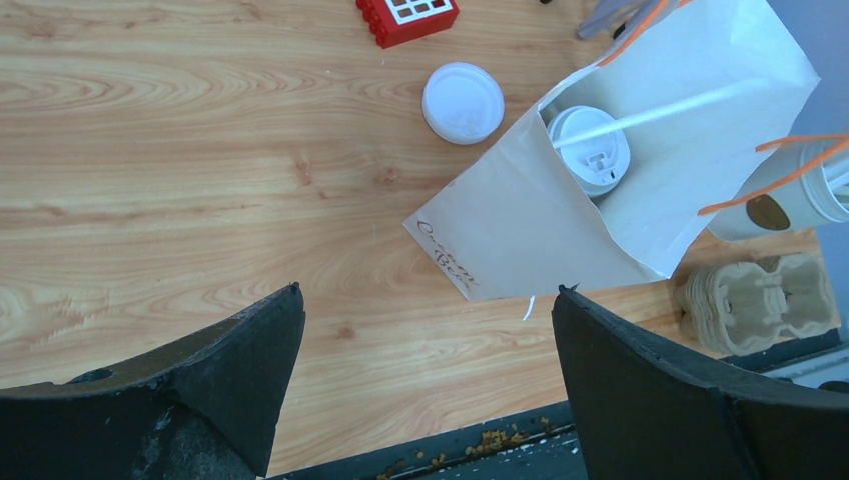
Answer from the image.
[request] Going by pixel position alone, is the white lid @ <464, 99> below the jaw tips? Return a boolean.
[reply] False.
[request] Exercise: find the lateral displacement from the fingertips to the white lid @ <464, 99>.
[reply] Probably 36 mm to the right.
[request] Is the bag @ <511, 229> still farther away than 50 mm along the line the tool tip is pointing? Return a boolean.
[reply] true
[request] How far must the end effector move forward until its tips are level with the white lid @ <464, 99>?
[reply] Still 354 mm.
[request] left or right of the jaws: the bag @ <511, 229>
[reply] Confirmed: right.
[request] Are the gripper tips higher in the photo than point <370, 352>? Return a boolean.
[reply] True.
